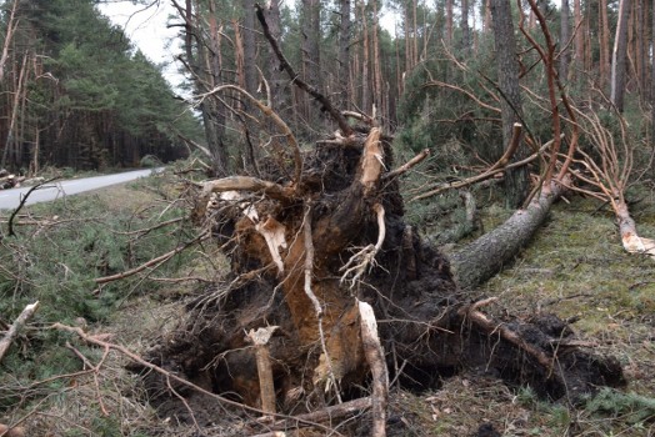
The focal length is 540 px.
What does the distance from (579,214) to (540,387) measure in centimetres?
502

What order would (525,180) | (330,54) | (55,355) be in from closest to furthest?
(55,355), (525,180), (330,54)

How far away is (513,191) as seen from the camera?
7670mm

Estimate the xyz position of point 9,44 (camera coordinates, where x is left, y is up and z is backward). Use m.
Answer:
(13.57, 7.45, -23.37)

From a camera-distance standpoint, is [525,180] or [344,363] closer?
[344,363]

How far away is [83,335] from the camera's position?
3.73 metres

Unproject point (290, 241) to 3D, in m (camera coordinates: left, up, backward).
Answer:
(0.25, -0.16, -3.79)

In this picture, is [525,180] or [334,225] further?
[525,180]

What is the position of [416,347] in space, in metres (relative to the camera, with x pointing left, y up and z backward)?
(-0.58, -0.84, -3.54)

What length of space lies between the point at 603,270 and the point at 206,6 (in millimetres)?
11606

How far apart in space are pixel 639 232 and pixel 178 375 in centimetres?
536

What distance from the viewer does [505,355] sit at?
11.3ft

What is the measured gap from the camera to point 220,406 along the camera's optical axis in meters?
3.40

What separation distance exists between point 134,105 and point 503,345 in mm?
34433

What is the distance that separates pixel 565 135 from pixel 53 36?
99.8ft

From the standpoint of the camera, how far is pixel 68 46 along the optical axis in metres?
25.9

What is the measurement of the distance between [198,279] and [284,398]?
120 centimetres

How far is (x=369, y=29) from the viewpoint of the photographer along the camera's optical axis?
100 feet

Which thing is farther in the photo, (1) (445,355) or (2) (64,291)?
(2) (64,291)

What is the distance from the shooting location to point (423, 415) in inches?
122

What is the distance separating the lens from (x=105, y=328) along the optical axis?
4.80 m

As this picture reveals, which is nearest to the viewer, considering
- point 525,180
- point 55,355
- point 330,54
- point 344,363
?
point 344,363

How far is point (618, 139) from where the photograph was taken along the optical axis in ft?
28.6
